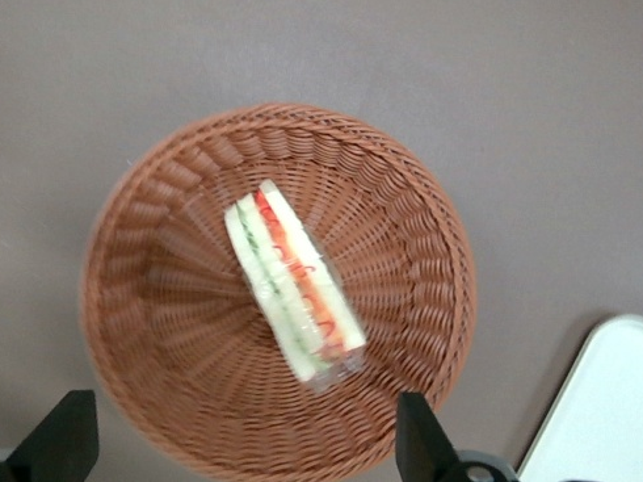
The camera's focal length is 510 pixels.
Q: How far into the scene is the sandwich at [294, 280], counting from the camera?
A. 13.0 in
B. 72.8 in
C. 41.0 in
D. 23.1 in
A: A
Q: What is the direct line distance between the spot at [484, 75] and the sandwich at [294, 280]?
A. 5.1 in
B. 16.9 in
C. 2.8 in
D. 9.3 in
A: D
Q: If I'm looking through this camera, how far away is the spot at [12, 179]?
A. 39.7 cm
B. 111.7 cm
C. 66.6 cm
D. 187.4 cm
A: A
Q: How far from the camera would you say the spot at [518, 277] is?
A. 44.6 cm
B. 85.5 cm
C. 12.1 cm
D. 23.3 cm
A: A
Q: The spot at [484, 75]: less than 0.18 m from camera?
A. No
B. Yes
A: A
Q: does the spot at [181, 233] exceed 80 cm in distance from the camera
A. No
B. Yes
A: A
